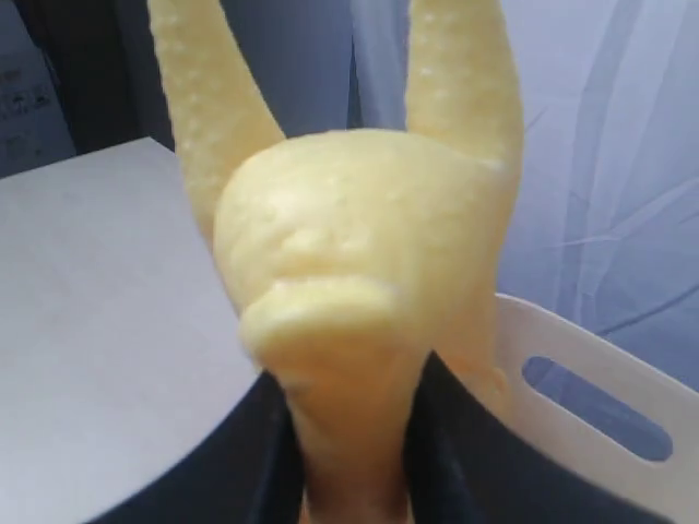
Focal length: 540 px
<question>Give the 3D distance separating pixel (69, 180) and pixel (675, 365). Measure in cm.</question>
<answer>I'd say 56.4 centimetres.</answer>
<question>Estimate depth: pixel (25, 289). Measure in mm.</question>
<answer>It's about 409 millimetres away.</answer>
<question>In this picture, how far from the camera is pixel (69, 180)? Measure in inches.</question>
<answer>I'd say 20.9 inches.</answer>
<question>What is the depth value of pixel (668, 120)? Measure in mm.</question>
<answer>Pixel (668, 120) sits about 371 millimetres away.</answer>
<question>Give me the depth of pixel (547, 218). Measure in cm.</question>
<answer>That's 47.3 centimetres.</answer>
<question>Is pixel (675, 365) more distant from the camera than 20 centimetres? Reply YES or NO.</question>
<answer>YES</answer>
